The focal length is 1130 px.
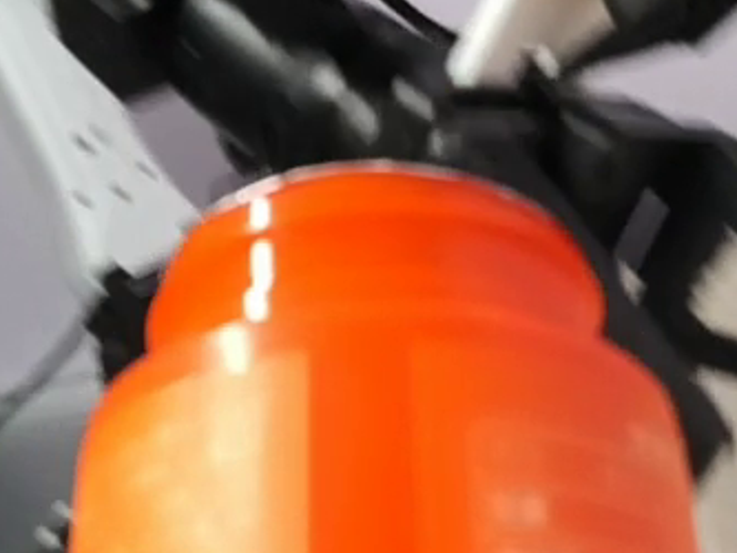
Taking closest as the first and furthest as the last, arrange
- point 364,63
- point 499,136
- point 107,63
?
1. point 499,136
2. point 364,63
3. point 107,63

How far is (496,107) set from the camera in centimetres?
26.4

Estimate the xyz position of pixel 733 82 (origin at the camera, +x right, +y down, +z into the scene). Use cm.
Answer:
(23.7, -12.6, 70.7)

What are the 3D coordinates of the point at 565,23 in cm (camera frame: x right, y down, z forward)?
(4.7, -6.1, 26.6)

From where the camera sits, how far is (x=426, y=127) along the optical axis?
246 millimetres

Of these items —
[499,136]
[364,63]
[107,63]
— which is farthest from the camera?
[107,63]

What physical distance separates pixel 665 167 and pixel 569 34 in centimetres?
4.9

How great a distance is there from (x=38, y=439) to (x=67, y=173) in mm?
297

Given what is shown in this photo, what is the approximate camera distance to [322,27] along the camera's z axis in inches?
11.42

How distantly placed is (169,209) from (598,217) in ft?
0.928

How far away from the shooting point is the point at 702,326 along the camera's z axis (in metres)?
0.308

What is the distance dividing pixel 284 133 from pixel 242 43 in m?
0.030

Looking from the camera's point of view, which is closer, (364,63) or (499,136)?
(499,136)

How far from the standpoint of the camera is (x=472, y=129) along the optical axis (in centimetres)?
24.0

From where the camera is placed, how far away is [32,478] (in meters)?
0.696

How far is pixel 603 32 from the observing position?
0.268 meters

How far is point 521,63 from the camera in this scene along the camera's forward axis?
0.268 metres

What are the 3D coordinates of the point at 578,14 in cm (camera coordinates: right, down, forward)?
(5.0, -6.3, 26.4)

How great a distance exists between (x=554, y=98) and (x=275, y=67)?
0.243 feet

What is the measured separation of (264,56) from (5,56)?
25.7 centimetres

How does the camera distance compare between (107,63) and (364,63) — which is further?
(107,63)

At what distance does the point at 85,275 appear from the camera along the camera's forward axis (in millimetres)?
517
